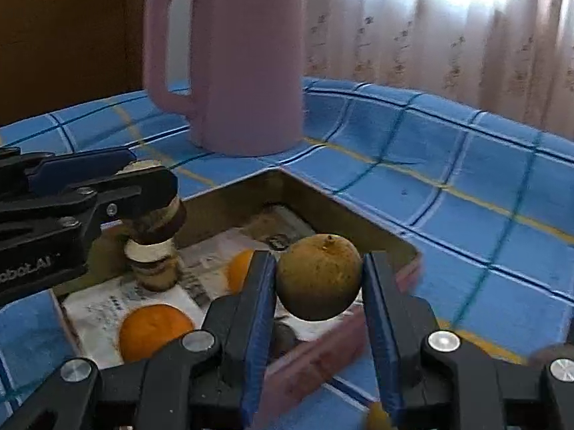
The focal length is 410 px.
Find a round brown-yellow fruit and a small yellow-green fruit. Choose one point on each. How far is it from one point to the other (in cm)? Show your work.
Round brown-yellow fruit: at (319, 271), depth ≈ 10.8 cm
Small yellow-green fruit: at (379, 427), depth ≈ 16.3 cm
Offset across the image ≈ 10.3 cm
Depth offset = 16.3 − 10.8 = 5.5 cm
Straight-line distance = √(offset across the image² + depth offset²) = √(10.3² + 5.5²) = 11.7 cm
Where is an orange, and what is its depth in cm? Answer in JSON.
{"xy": [153, 325], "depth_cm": 18.6}
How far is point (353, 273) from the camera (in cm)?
11.0
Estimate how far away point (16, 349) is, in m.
0.18
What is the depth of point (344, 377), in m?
0.21
